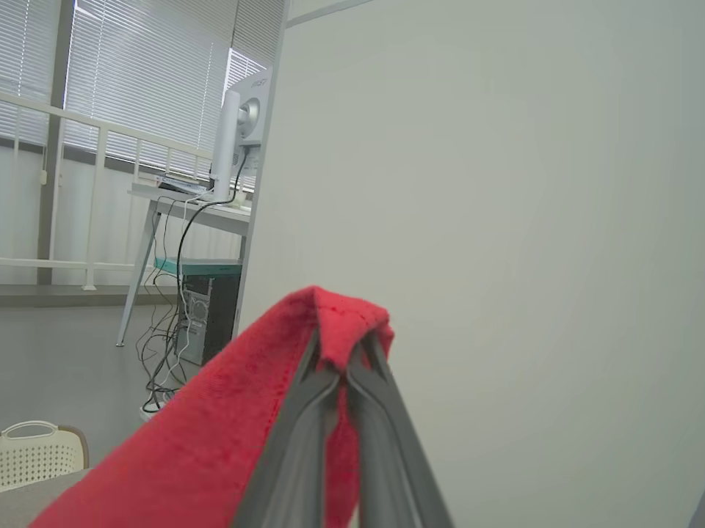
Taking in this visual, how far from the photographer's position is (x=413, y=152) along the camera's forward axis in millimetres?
682

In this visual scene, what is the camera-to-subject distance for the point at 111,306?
1.871m

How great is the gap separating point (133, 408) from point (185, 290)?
1.487 ft

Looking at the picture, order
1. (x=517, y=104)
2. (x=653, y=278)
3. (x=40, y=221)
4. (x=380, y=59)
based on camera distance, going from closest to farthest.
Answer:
(x=653, y=278)
(x=517, y=104)
(x=380, y=59)
(x=40, y=221)

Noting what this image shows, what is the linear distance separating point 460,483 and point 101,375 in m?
1.400

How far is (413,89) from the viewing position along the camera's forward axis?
0.673 metres

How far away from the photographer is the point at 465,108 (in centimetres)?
61.3

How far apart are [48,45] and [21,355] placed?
4.114 feet

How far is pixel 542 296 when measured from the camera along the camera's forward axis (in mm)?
545

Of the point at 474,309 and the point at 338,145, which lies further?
the point at 338,145

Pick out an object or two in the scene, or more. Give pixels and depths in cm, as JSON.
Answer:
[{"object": "monitor", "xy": [237, 139], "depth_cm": 101.0}]

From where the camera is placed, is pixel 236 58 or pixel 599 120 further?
pixel 236 58

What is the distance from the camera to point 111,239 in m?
1.771

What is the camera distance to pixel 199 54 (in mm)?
1780

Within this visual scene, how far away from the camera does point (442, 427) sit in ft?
2.080

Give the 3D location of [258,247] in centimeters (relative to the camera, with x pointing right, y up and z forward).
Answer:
(-25.2, 4.3, 96.3)

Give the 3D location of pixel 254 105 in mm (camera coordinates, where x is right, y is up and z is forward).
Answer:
(-271, 438, 991)

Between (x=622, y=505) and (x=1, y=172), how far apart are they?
83.91 inches
